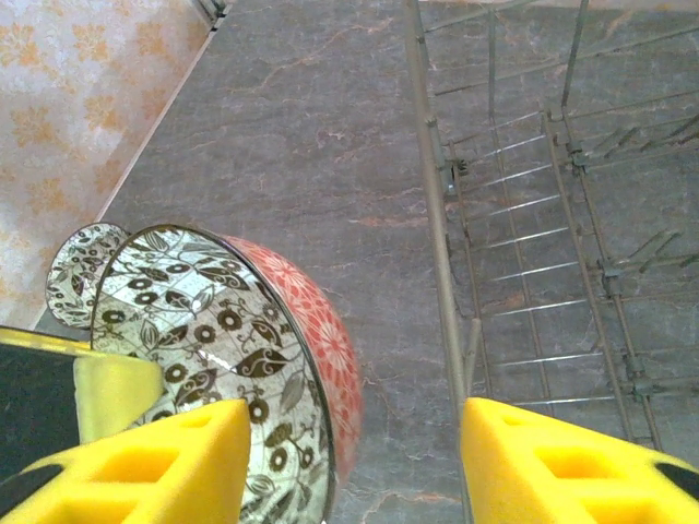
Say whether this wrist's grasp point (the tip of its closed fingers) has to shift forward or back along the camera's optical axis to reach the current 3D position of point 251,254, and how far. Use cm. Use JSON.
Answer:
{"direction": "forward", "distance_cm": 4.3}

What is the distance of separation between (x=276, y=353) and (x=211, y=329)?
1.23 inches

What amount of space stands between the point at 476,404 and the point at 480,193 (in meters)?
0.366

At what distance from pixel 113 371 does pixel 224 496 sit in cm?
10.1

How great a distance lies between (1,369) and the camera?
13.3cm

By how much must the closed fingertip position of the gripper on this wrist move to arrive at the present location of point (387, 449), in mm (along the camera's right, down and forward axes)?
(28, 129, 273)

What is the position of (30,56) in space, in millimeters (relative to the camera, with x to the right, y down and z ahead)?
(-405, -253, 529)

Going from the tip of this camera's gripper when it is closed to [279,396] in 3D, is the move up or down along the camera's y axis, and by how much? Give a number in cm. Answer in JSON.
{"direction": "down", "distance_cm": 2.4}

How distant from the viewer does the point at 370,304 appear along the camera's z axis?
16.49 inches

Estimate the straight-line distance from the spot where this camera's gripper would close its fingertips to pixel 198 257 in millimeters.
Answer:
96

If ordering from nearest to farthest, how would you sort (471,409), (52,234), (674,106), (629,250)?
(471,409), (629,250), (674,106), (52,234)

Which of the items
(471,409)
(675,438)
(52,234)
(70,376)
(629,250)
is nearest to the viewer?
(471,409)

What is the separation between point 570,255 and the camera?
0.376 m

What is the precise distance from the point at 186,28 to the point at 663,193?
0.718 metres

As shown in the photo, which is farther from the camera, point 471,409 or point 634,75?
point 634,75

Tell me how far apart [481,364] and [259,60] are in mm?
504

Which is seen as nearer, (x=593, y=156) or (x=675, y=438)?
(x=675, y=438)

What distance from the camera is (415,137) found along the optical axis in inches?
18.61

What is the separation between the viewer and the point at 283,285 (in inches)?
5.32

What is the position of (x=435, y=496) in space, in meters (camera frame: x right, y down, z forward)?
(0.066, 0.192, 0.342)

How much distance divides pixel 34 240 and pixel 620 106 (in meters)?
0.744

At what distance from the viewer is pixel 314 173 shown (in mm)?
499

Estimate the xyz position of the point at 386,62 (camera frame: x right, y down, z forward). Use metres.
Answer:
(0.040, -0.242, 0.526)

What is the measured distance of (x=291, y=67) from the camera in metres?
0.577

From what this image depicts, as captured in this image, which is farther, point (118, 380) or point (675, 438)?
point (675, 438)

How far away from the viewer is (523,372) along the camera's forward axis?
1.162ft

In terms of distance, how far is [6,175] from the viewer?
0.545 meters
